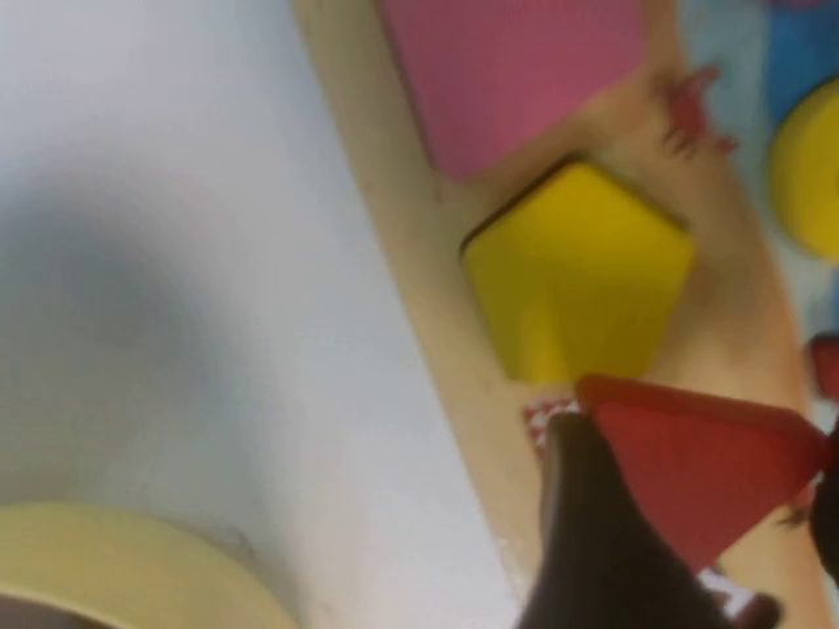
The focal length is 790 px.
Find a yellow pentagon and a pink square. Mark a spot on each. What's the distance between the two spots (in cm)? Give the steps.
Yellow pentagon: at (577, 269), depth ≈ 14.0 cm
Pink square: at (518, 66), depth ≈ 13.0 cm
Difference across the image ≈ 3.5 cm
Depth difference = 14.0 - 13.0 = 1.0 cm
Distance = sqrt(difference across the image^2 + depth difference^2) = sqrt(3.5^2 + 1.0^2) = 3.6 cm
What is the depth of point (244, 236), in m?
0.151
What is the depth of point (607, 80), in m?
0.133
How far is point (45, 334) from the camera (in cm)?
15.7
